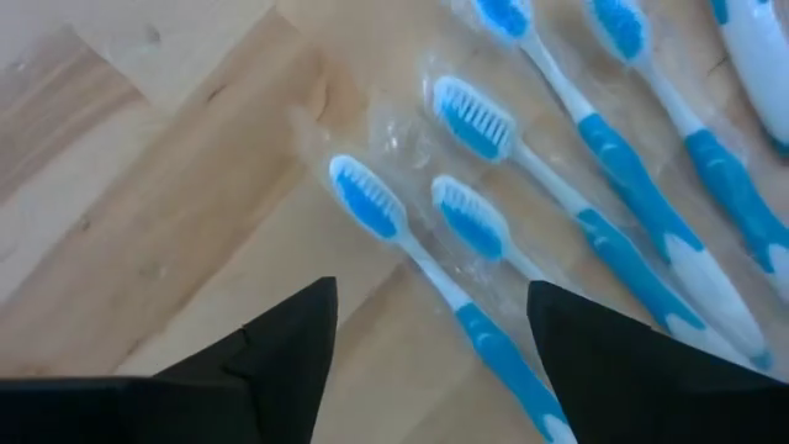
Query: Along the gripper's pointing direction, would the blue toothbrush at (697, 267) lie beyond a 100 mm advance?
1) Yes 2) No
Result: 2) No
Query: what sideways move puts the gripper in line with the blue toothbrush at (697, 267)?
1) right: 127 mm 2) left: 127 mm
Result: 1) right: 127 mm
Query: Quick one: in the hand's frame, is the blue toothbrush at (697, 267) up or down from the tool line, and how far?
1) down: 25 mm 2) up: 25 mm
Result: 1) down: 25 mm
